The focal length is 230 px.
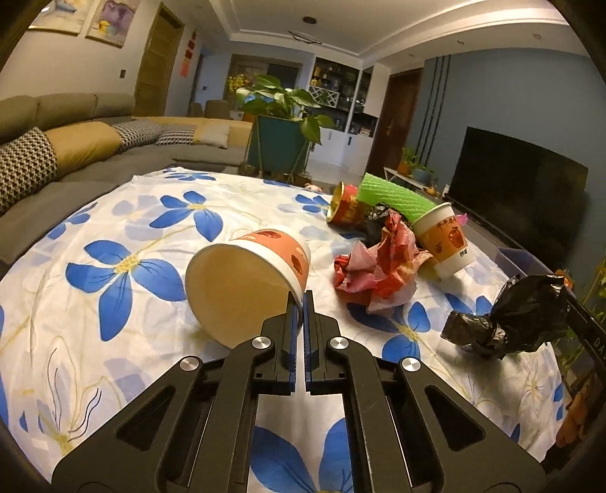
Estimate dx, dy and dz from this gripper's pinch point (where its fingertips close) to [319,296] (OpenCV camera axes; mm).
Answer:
(16, 11, 62)

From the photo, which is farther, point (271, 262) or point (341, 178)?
point (341, 178)

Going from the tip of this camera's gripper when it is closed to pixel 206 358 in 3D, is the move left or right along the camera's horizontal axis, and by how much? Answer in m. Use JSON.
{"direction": "left", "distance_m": 0.055}

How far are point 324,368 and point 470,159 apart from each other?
246.3 centimetres

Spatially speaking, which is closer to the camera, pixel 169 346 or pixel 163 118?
pixel 169 346

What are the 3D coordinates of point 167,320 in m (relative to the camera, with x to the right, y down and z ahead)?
(-0.084, 0.049, 0.123)

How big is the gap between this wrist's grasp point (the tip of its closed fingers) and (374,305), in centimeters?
6.8

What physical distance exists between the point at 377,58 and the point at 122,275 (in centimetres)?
473.5

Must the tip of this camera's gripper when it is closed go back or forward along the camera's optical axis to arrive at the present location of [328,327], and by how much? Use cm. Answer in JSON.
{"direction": "back", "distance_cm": 3.9}

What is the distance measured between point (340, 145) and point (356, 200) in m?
4.753

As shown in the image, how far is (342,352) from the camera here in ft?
0.244

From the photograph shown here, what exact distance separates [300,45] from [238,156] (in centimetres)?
384.4

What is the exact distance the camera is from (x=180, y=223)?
0.206 meters

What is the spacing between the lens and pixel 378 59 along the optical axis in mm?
3057

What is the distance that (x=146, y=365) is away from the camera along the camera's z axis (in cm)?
9.2

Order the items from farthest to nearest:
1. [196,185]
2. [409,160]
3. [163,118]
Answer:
[409,160] → [163,118] → [196,185]

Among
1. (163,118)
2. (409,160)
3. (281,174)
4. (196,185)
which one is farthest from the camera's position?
(409,160)

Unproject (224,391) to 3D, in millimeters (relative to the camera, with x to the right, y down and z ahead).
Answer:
(-22, 43, 54)

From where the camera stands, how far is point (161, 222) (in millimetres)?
199

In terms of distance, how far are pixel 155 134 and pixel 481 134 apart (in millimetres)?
2959

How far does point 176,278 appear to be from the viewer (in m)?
0.153

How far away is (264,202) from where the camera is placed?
342 mm

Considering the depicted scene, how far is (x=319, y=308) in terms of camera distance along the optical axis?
0.181 m

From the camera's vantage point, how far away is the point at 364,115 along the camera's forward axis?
4035mm

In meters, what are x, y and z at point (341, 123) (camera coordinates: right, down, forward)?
(0.848, -2.528, 4.382)

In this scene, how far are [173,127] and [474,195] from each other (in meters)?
2.827

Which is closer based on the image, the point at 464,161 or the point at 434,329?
the point at 434,329
